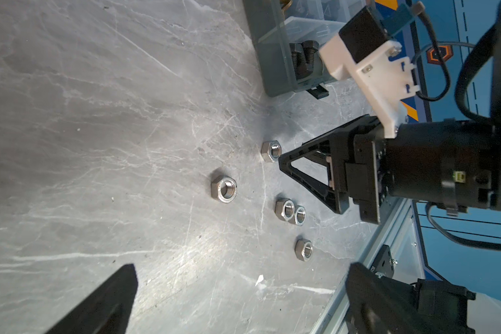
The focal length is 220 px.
(1) How far should the end effector advance along its axis to be level with the silver nut seen at (223, 185), in cm? Answer in JSON.
Solution: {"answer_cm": 12}
(2) is the silver nut seen at (223, 185) on the gripper's right side
Answer in JSON.
Solution: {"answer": false}
